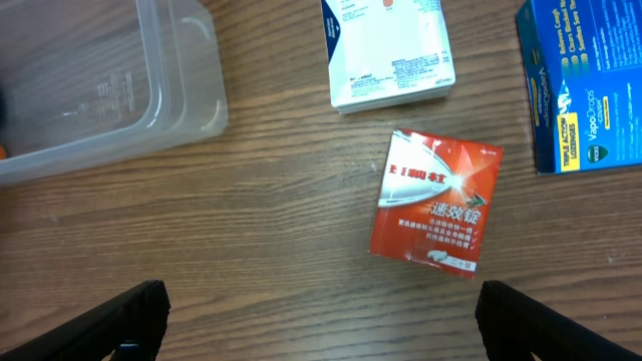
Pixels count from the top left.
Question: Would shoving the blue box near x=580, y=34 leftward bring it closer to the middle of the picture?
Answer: yes

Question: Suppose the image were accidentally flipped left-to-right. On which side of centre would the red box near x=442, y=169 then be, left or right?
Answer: left

